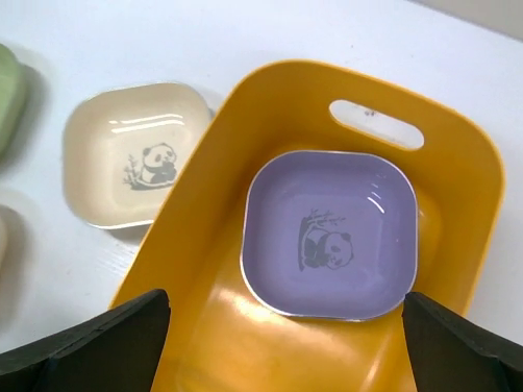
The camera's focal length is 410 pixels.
Taking the cream plate near (131,138) as the starting point, is the lilac plate near (330,242) up or down in the frame?
Down

With respect to the cream plate near (131,138), is the lilac plate near (330,242) on the right or the left as seen in the photo?
Right

